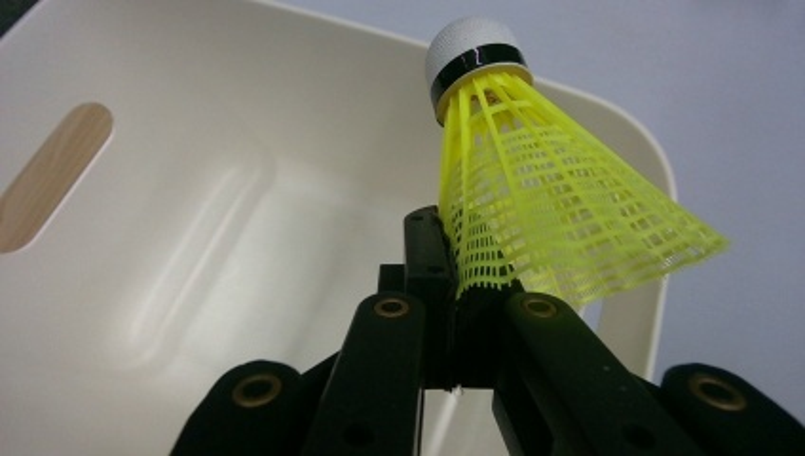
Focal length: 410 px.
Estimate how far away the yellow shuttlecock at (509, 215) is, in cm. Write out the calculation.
Physical size ≈ 4.1 cm
Endpoints: (457, 270), (589, 133)
Size in the image = √((589 − 457)² + (270 − 133)²) = 190 px
Depth = focal length × physical size ÷ size in the image = 410 × 4.1 ÷ 190 = 8.8 cm
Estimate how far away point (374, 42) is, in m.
0.166
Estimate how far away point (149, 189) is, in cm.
25.7
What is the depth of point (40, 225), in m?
0.211
